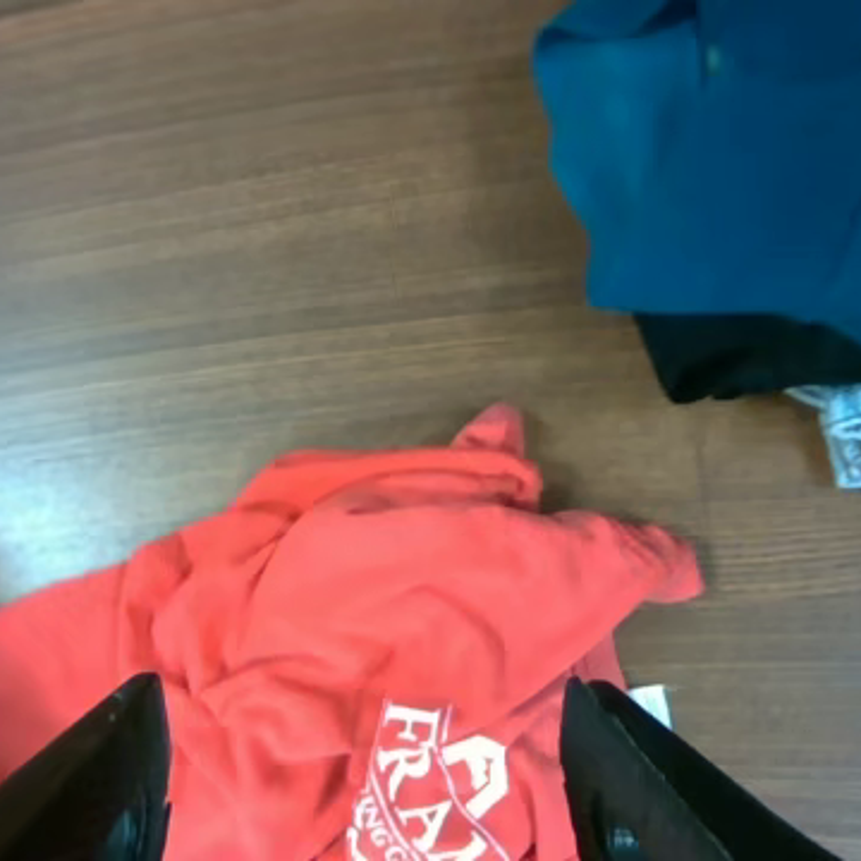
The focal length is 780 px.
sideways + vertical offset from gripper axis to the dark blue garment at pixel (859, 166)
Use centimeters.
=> Right 16.7 cm and up 4.3 cm
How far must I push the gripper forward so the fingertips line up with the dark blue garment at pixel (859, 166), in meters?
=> 0.215 m
